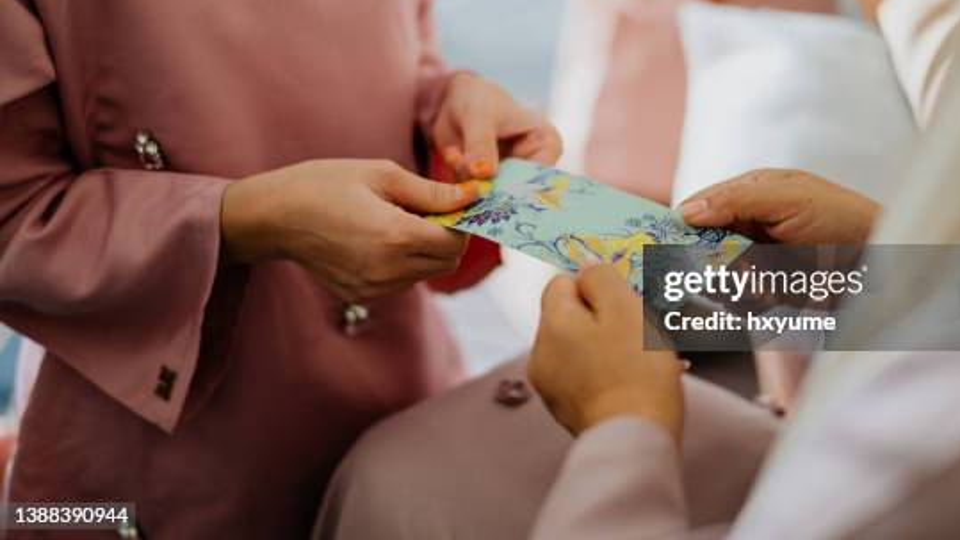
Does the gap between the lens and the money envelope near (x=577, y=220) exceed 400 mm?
yes
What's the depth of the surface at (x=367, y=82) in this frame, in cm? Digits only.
82.9
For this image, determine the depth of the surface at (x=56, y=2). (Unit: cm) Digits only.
73.2
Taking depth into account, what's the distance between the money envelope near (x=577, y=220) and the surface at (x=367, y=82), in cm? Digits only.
14.9
